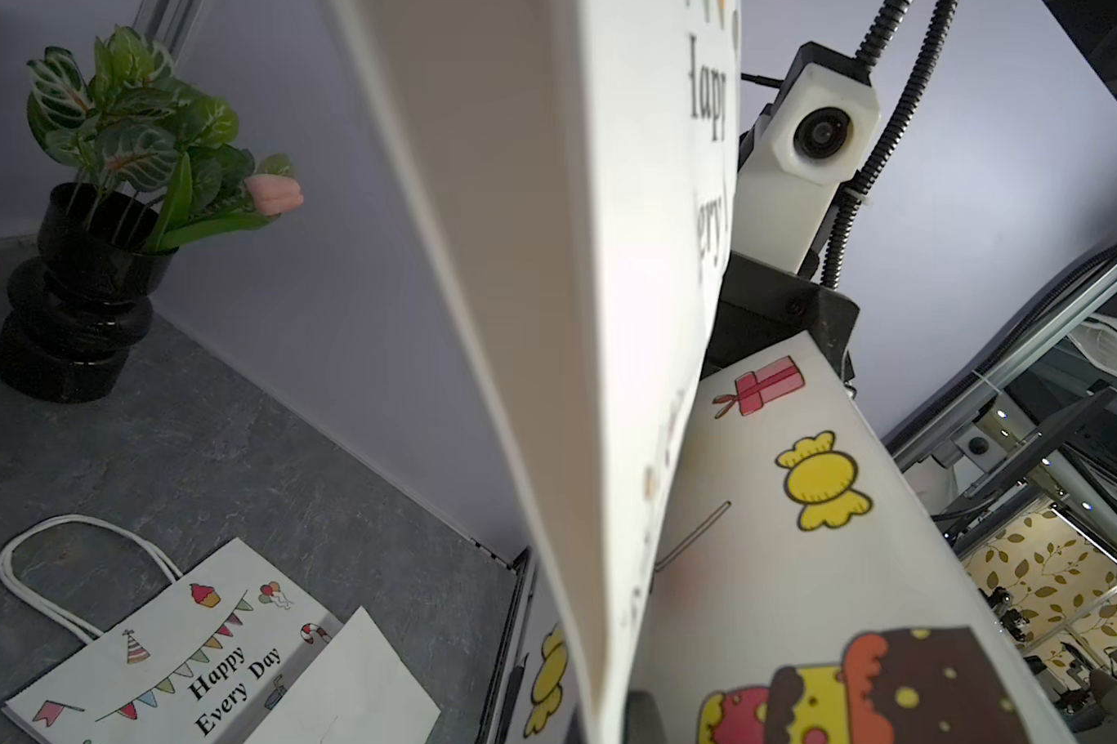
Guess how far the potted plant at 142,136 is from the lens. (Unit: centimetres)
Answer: 47.1 centimetres.
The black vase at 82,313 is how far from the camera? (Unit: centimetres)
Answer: 50.1 centimetres.
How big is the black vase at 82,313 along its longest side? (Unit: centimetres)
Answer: 19.6 centimetres.
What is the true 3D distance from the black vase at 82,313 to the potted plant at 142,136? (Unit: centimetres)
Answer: 16.1 centimetres.
